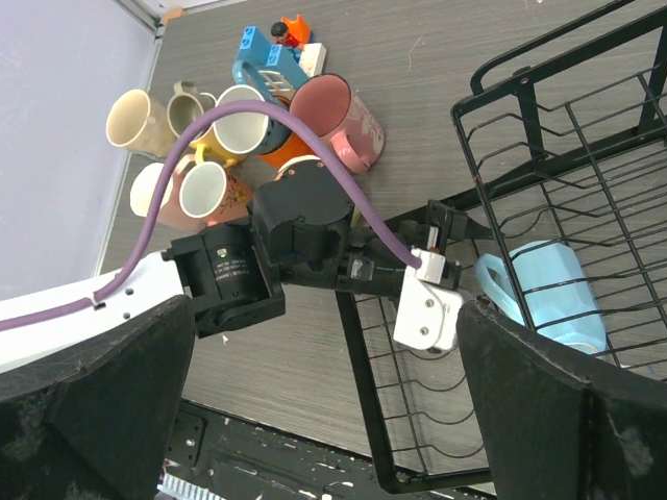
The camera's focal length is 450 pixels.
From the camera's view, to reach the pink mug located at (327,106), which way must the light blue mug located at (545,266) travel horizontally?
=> Left.
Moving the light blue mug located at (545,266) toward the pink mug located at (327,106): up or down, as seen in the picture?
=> Up.
